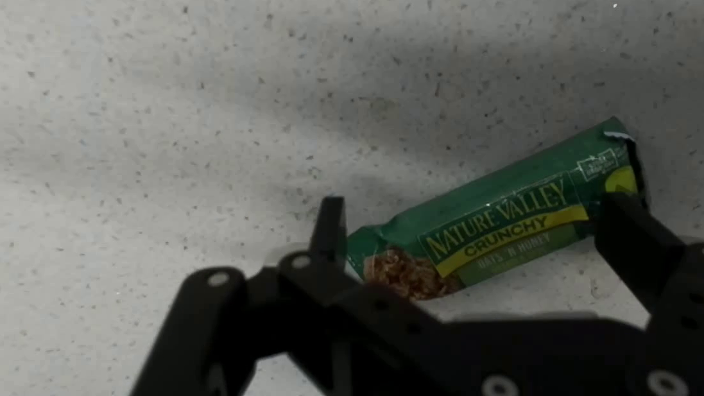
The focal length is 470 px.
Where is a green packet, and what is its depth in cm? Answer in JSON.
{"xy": [522, 212], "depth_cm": 18.9}
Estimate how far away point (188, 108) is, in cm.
19.1
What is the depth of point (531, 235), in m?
0.19
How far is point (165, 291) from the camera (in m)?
0.24
